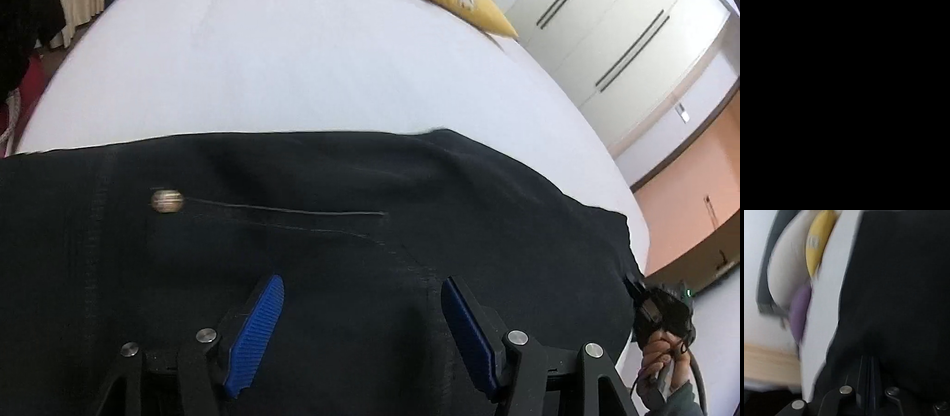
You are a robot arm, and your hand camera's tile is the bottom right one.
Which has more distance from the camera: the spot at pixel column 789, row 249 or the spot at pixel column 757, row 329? spot at pixel column 757, row 329
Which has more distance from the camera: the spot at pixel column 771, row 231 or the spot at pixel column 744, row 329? spot at pixel column 744, row 329
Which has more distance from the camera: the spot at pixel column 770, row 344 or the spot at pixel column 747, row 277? spot at pixel column 770, row 344
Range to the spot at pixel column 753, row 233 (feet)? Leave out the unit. 5.8
